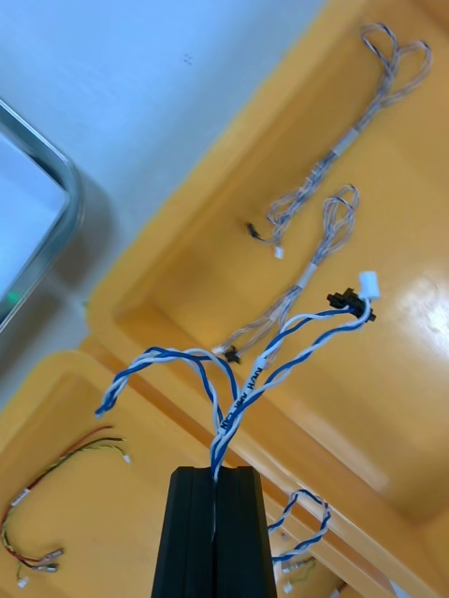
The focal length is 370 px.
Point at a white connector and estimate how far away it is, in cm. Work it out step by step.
Position in the image: (368, 282)
Edges: (360, 285), (379, 285)
Apparent size = 379 - 360 = 19 px
Physical size ≈ 1.4 cm
Depth = focal length × physical size / apparent size = 370 × 1.4 / 19 = 27.3 cm
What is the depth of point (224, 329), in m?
0.284
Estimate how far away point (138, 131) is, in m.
0.262
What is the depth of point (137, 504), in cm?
31.9
